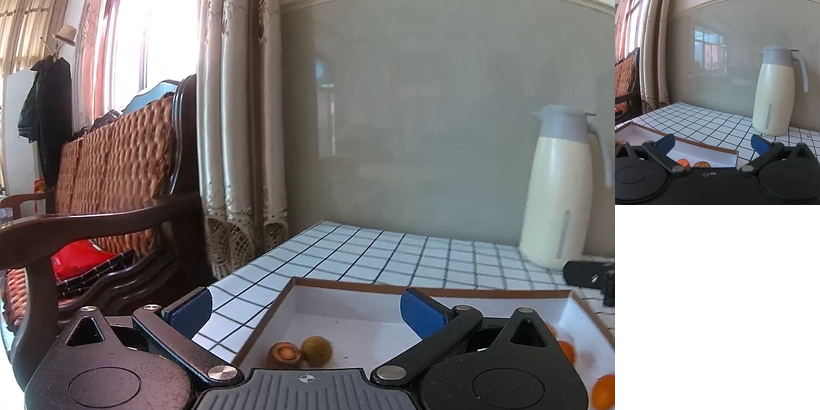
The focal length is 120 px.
Using depth, how far is the table located at (708, 120) from the grey lid located at (776, 56) (inches)? Round it. Number only. Answer: 13
I want to know how far the grey lid located at (776, 56) is from the camera. Give it in inches. Round it. Number only. Answer: 11
Distance of point (694, 86) relative to point (796, 163) (inches)? Round it. Number only. Answer: 23
camera to point (796, 163) longer than camera to the table located at (708, 120)? Answer: no
Using depth, how far is point (694, 99) from point (715, 121) (inches)? Round it. Number only. Answer: 9
Calculate the distance from point (796, 106) to point (733, 141). Give it in inches. Round it. Number only. Answer: 11
which of point (694, 99) and point (810, 115) does the camera see from farther away Answer: point (694, 99)
